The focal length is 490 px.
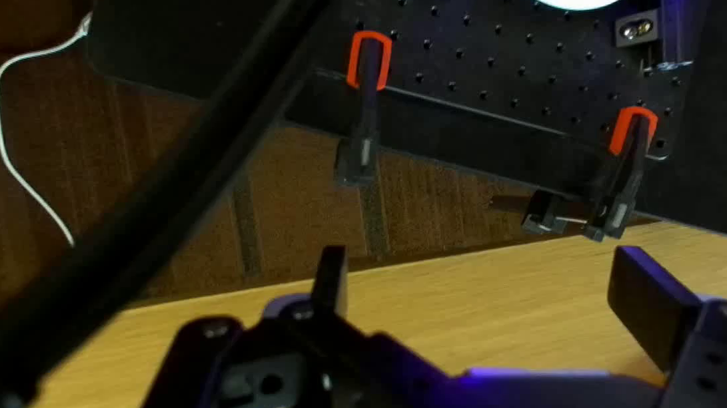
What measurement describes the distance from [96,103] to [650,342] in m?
1.300

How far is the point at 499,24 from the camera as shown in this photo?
377 mm

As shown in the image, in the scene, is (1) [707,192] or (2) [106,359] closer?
(1) [707,192]

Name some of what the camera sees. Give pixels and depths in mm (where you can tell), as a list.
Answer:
- white cable (2, 148)
- wooden table (461, 307): 483 mm
- black board (521, 88): 382 mm

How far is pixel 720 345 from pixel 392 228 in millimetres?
1236

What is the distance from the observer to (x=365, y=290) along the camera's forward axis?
471 mm

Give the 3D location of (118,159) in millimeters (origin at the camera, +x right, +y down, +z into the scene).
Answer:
(-582, -106, 1196)

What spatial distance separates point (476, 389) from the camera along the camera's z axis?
84 mm

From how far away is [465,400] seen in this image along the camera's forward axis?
0.254 ft

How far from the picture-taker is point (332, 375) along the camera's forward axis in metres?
0.095

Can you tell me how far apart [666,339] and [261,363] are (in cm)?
10.4

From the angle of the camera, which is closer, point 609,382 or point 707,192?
point 609,382

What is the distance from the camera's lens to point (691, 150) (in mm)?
414

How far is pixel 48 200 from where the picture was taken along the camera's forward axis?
1.181 meters

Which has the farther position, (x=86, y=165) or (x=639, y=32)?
(x=86, y=165)

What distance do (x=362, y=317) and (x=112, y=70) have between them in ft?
0.964

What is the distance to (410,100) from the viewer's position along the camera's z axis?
1.264 ft

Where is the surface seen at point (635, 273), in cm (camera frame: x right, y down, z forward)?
(8.0, 2.1, 14.0)
